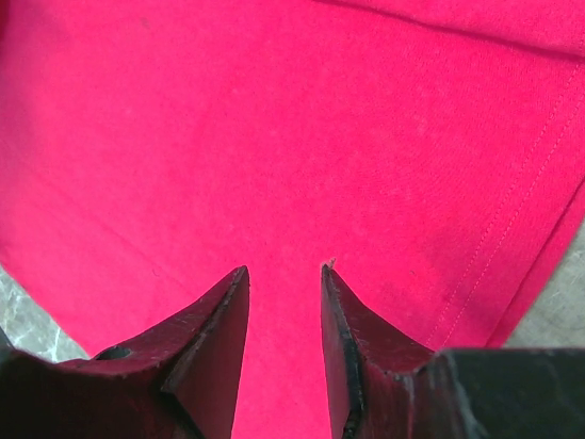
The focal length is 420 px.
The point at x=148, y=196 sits 28 cm from the camera.
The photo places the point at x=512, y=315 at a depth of 17 cm.
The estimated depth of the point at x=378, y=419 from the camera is 5 cm.
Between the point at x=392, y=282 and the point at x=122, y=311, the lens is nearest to the point at x=392, y=282.
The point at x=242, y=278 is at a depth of 14 cm.
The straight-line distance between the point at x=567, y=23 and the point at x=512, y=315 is 11 cm.
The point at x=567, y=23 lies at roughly 14 cm from the camera.
